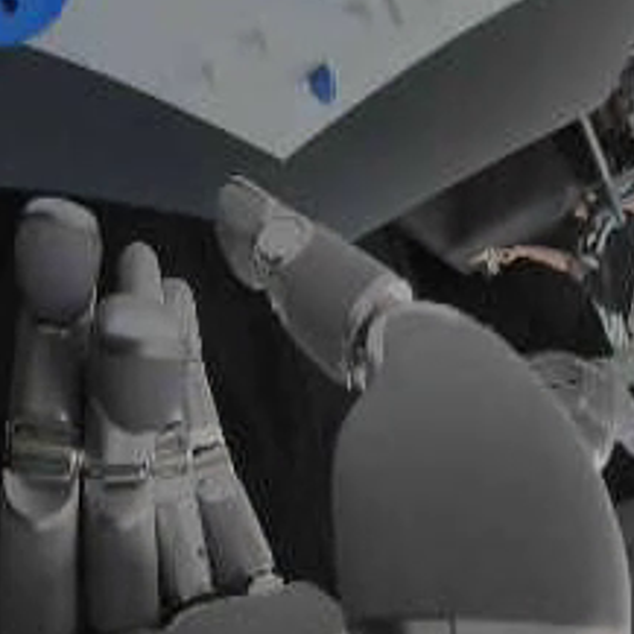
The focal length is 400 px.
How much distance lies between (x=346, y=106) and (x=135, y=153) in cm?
20.1

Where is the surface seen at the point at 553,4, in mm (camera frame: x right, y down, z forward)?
(232, -245, 305)

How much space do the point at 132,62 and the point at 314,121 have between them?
196 millimetres

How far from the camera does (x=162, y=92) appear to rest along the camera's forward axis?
0.830 ft

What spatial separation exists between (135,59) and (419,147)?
0.419 meters

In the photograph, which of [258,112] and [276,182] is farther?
[276,182]

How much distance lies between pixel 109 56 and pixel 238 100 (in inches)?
4.57

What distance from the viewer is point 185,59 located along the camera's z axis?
237 millimetres

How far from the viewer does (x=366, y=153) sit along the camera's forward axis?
501 millimetres

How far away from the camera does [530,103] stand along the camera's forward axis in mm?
509

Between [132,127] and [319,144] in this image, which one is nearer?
[132,127]

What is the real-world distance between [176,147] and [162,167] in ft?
0.098

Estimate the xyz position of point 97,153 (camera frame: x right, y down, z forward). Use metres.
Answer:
(-0.177, -0.112, 0.285)

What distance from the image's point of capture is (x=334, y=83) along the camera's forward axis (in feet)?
0.986

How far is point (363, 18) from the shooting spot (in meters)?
0.267

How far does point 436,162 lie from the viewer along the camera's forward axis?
0.615 metres

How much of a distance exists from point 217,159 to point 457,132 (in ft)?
1.144

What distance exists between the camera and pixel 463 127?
0.522 metres

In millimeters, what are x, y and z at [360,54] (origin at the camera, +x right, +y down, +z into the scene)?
(39, -177, 306)

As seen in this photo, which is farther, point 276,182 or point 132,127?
point 276,182

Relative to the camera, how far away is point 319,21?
255 mm
